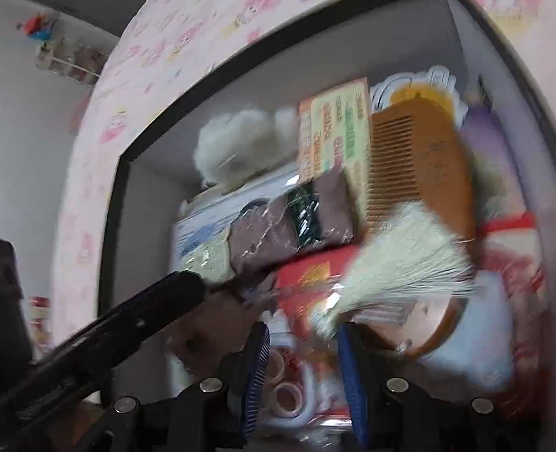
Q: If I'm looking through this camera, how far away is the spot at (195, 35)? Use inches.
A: 17.7 inches.
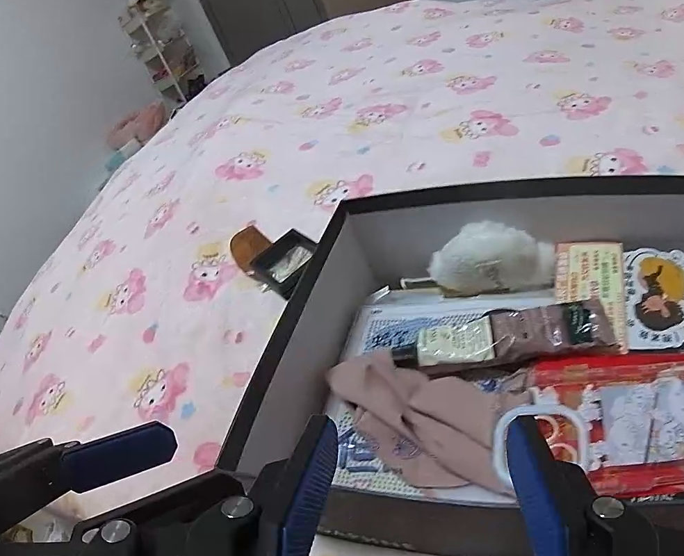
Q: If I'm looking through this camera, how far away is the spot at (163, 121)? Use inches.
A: 82.4 inches.
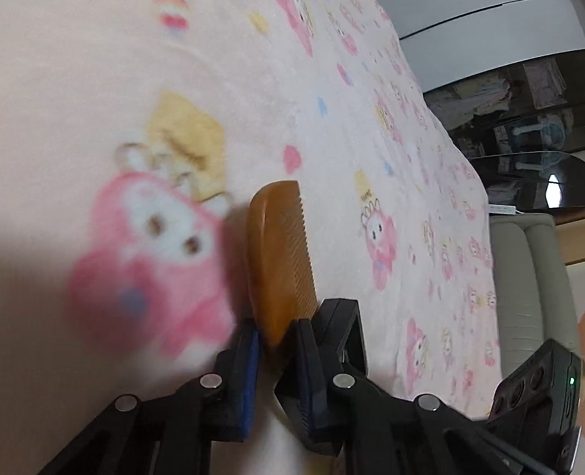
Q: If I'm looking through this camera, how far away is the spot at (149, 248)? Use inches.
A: 3.2 inches.
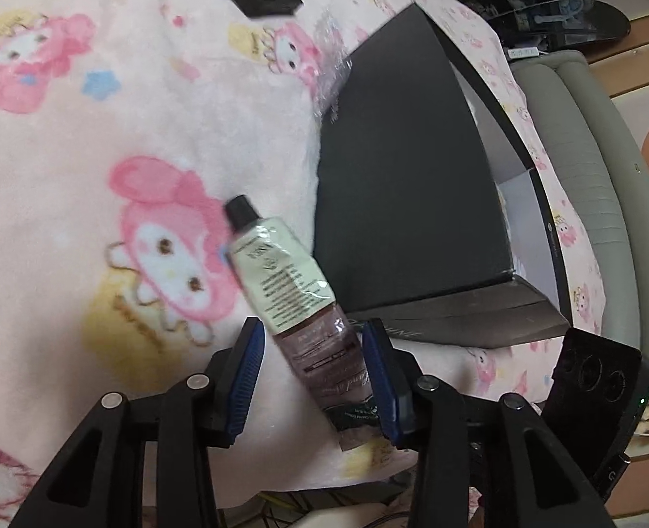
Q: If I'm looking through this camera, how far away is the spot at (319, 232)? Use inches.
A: 6.9 inches.
